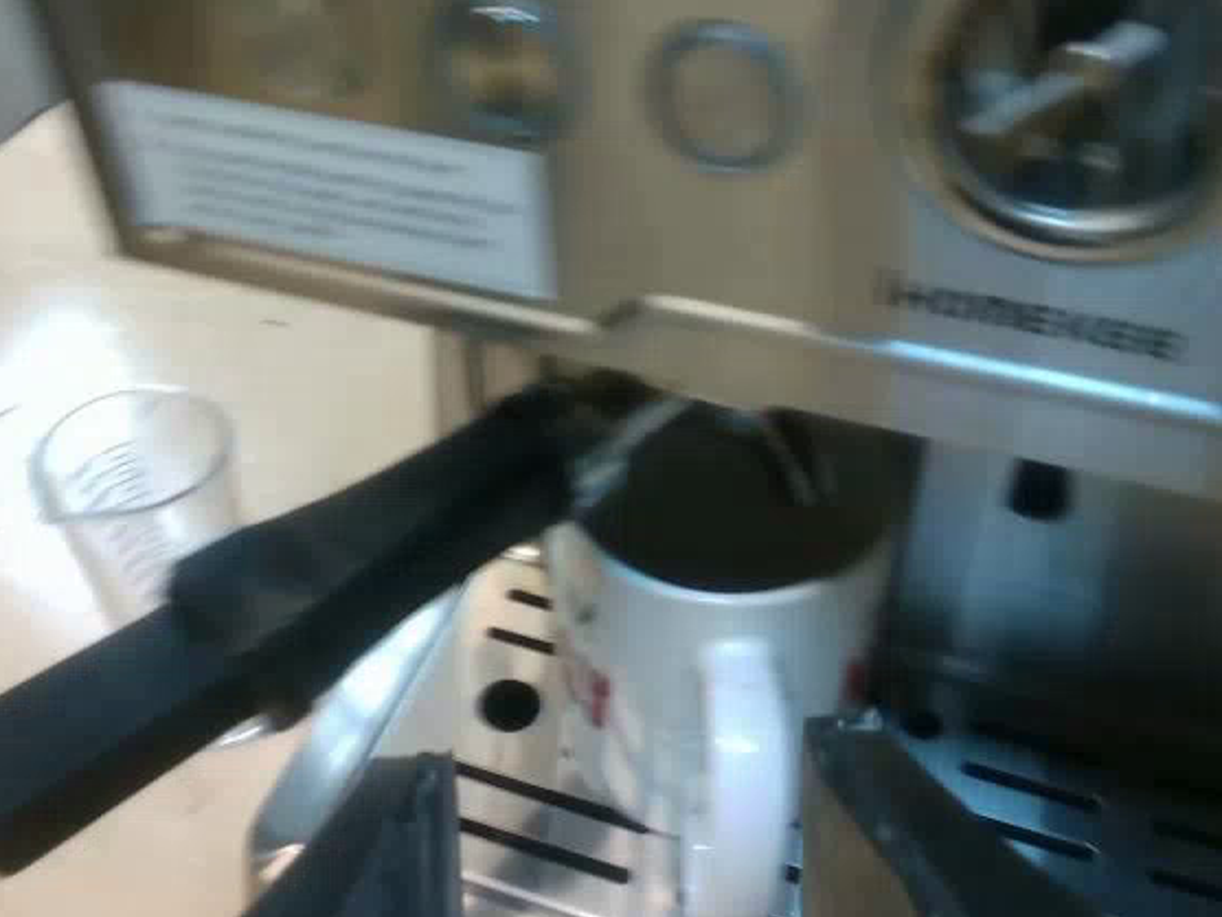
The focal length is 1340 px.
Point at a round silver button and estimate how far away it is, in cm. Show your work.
Pixel: (727, 102)
Edges: (652, 96), (797, 96)
Apparent size = 797 − 652 = 145 px
Physical size ≈ 1.9 cm
Distance = focal length × physical size / apparent size = 1340 × 1.9 / 145 = 17.6 cm
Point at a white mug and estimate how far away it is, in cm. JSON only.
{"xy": [692, 683], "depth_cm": 29.5}
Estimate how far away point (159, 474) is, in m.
0.39
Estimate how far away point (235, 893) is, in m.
0.40
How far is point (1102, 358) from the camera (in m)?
0.18
